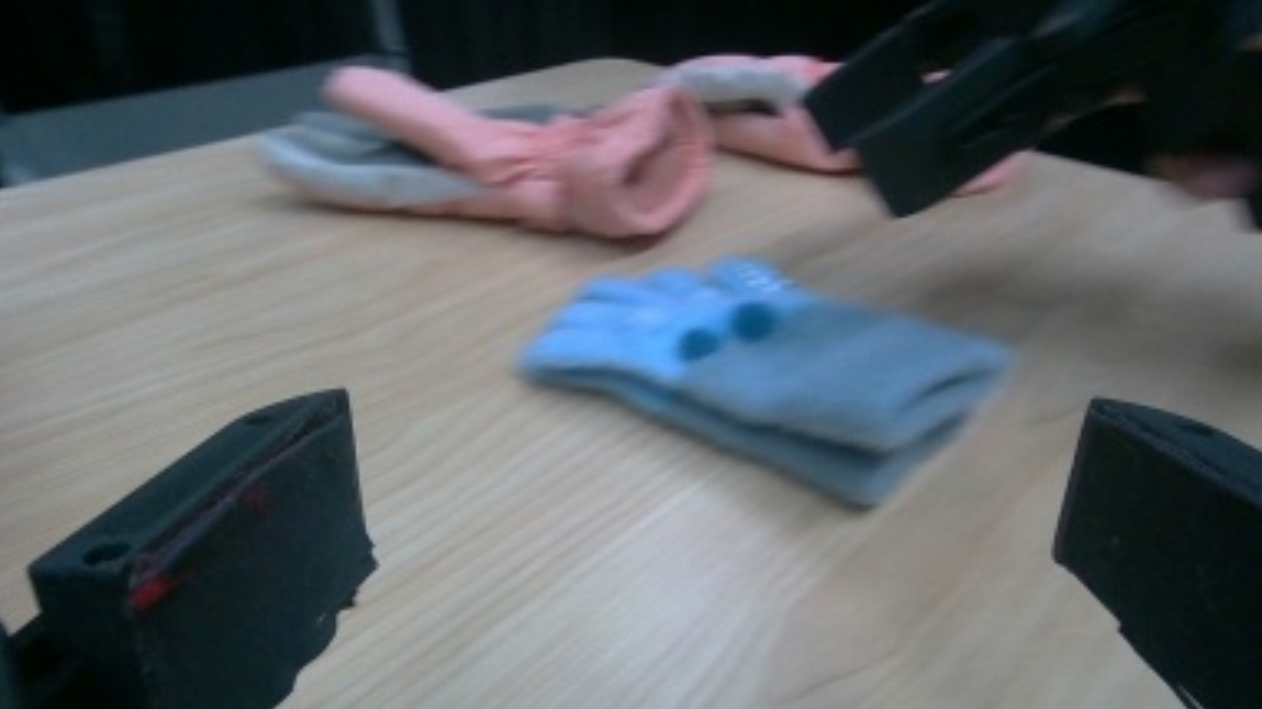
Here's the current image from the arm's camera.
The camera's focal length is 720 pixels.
what length is the light blue fleece glove @ (x=818, y=384)
In centimetres, please. Digits only. 12.8
